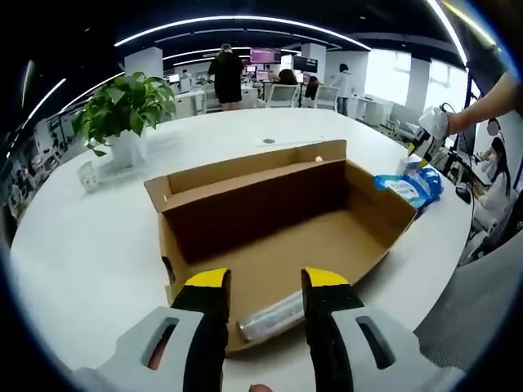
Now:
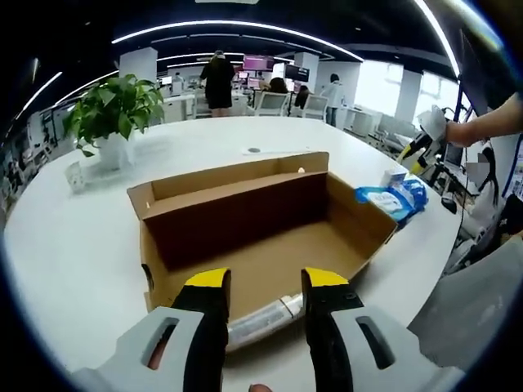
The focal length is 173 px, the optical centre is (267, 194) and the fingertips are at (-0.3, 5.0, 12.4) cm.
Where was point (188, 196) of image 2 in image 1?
[205, 188]
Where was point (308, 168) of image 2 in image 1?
[326, 156]
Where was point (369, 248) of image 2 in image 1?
[389, 237]
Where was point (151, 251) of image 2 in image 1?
[171, 244]
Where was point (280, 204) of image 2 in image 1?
[300, 192]
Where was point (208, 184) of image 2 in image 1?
[225, 175]
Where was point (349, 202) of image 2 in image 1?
[368, 190]
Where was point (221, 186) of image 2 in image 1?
[238, 177]
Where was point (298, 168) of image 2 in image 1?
[316, 157]
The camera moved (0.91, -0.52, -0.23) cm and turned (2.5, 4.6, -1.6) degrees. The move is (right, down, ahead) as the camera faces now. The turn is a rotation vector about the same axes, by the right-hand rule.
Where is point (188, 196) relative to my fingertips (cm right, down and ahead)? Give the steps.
Match in image 1: (205, 188)
Lens distortion: small
With the camera's turn undone = (205, 188) rotated by (-2.5, -4.6, 1.6) degrees = (189, 193)
Parallax in y = 193 − 196 = -3 px, too small to triangulate
Estimated depth ≈ 29.7 cm
Right of the camera ≈ -14.7 cm
Down from the camera ≈ 0.4 cm
Offset = (right, down, depth) − fingertips = (-14.7, 0.4, 29.7) − (-0.3, 5.0, 12.4) = (-14.4, -4.6, 17.3) cm
If I closed now, would that point be between the fingertips? no
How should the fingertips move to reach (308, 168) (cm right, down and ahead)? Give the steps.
Match in image 1: (326, 156)
Lens distortion: small
With the camera's turn undone = (326, 156) rotated by (-2.5, -4.6, 1.6) degrees = (311, 166)
Parallax in x = 311 − 308 = 3 px, too small to triangulate
Estimated depth ≈ 33.6 cm
Right of the camera = (x − centre x) × depth / focal length = (308 − 267) × 33.6 / 173 = 8.0 cm
Down from the camera = (y − centre y) × depth / focal length = (168 − 194) × 33.6 / 173 = -5.0 cm
Offset = (right, down, depth) − fingertips = (8.0, -5.0, 33.6) − (-0.3, 5.0, 12.4) = (8.3, -10.0, 21.2) cm
If I closed now, would that point be between the fingertips? no
